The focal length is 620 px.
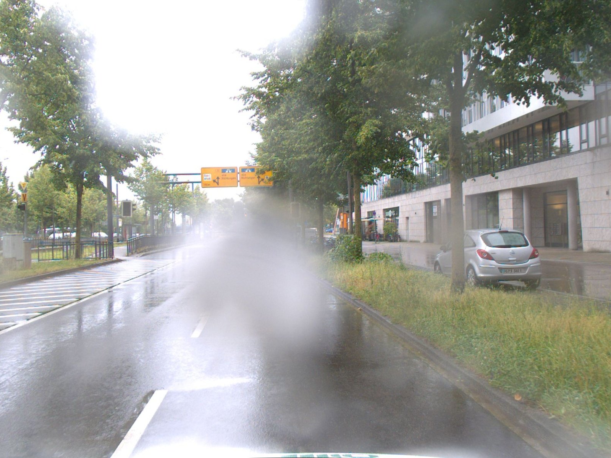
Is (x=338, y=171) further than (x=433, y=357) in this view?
Yes

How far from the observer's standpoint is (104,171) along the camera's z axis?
93.5 feet

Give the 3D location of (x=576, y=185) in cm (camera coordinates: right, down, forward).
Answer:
(1470, -225, 3372)

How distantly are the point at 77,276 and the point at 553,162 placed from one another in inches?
990

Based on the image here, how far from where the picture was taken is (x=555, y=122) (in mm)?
36247

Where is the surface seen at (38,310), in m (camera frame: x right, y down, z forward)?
(-5.40, 1.58, 12.38)

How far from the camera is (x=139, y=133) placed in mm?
27929

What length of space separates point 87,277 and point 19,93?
23.5 feet

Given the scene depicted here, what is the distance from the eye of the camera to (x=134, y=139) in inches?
1103

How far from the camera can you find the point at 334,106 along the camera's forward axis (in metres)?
22.0

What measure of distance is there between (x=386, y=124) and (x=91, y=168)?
14.3 m

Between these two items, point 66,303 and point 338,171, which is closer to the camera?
point 66,303

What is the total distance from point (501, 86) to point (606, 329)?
6.21 metres

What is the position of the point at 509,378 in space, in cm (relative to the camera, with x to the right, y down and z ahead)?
(186, 130, 565)

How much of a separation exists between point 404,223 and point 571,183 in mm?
32334

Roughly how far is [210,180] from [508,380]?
5057 cm

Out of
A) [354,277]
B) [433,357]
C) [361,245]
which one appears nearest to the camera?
[433,357]

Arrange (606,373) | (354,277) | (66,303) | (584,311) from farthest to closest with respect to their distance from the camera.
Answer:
1. (354,277)
2. (66,303)
3. (584,311)
4. (606,373)

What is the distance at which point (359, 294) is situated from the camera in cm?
1384

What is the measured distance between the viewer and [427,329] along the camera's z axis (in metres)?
8.50

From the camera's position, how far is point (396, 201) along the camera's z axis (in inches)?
2715

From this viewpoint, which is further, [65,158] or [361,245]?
[65,158]

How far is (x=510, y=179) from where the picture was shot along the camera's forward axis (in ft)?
129
